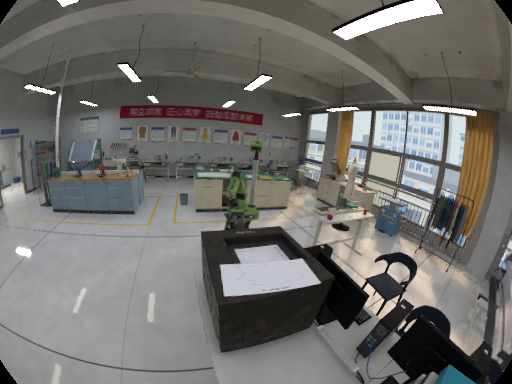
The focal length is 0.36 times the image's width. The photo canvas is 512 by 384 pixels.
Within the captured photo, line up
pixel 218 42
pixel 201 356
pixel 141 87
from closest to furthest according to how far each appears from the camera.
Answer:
pixel 201 356 < pixel 218 42 < pixel 141 87

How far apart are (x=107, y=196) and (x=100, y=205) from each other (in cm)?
31.5

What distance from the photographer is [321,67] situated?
4467 millimetres

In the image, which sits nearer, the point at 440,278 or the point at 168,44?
the point at 440,278

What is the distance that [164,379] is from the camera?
2.589 feet

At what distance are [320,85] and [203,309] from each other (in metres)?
7.026

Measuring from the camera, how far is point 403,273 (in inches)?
91.07

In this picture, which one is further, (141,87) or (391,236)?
(141,87)

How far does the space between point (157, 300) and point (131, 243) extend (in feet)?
4.595

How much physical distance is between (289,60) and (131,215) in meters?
5.893

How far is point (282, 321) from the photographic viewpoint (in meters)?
0.729

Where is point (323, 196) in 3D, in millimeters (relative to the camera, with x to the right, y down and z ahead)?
(2302, 153, 6011)

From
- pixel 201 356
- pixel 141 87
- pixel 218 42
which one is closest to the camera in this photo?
pixel 201 356

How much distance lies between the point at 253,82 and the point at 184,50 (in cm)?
253.2

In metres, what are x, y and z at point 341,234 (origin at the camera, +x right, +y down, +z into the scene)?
(1.942, 0.965, 3.812)

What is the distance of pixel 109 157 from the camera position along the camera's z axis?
5.906 metres

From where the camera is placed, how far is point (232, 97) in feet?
23.892

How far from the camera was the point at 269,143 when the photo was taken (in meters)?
8.513

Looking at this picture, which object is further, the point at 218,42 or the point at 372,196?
the point at 372,196

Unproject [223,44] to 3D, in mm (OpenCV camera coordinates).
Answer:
(-853, -3872, 3713)

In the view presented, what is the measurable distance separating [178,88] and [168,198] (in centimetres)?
476.3

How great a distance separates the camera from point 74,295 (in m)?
1.178

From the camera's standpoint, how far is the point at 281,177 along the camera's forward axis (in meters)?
5.038
